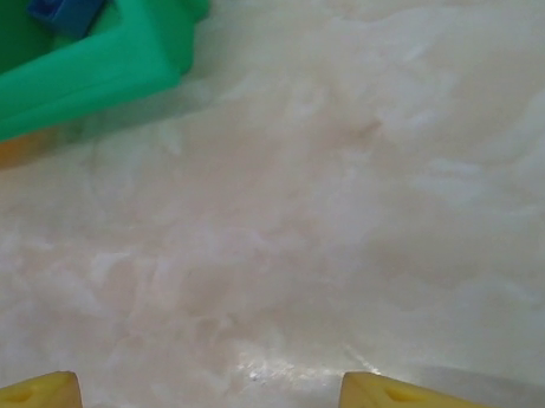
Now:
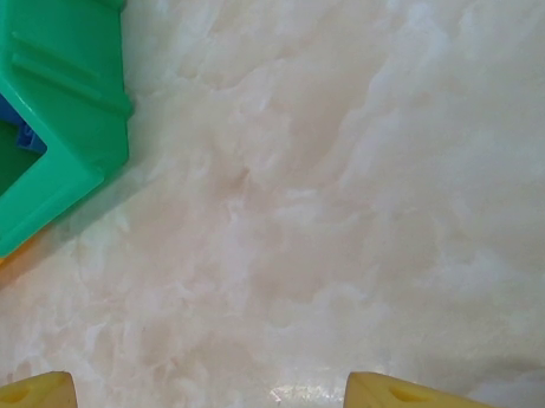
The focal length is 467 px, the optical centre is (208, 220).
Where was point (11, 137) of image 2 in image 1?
out of view
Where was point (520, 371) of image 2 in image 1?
out of view
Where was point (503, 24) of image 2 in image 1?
out of view
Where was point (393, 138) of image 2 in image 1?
out of view
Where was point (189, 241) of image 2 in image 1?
[277, 185]
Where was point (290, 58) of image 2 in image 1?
[464, 9]
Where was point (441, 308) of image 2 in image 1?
out of view
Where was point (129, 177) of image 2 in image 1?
[189, 91]
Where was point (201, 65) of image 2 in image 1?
out of view
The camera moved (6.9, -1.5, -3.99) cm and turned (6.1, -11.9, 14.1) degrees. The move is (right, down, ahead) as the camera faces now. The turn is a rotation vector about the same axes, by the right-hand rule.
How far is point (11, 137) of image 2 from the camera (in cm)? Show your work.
Match in image 1: out of view, so can't triangulate
Depth ≈ 33.1 cm
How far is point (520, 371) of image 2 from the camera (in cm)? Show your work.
Match in image 1: out of view, so can't triangulate
Depth ≈ 11.0 cm
